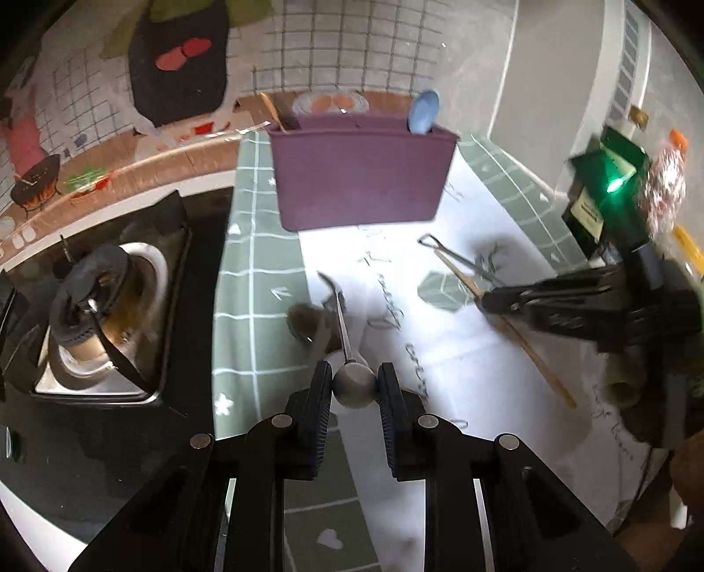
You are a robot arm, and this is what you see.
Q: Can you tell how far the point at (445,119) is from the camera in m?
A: 0.388 m
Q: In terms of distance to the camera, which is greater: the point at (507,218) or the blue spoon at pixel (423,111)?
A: the point at (507,218)
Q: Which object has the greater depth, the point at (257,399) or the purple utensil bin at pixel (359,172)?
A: the purple utensil bin at pixel (359,172)
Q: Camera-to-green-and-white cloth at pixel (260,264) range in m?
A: 0.234 m
